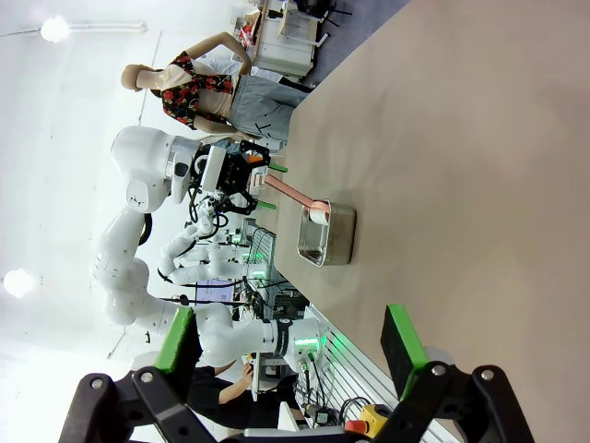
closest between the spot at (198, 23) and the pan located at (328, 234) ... pan located at (328, 234)
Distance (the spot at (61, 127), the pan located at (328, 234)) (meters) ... 5.38
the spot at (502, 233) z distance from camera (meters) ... 0.28
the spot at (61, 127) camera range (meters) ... 4.15
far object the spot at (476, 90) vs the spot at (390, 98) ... spot at (390, 98)
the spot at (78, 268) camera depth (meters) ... 4.46
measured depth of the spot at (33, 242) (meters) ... 4.15
